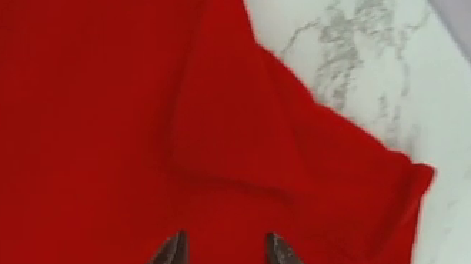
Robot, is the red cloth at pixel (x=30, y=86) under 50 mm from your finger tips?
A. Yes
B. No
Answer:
B
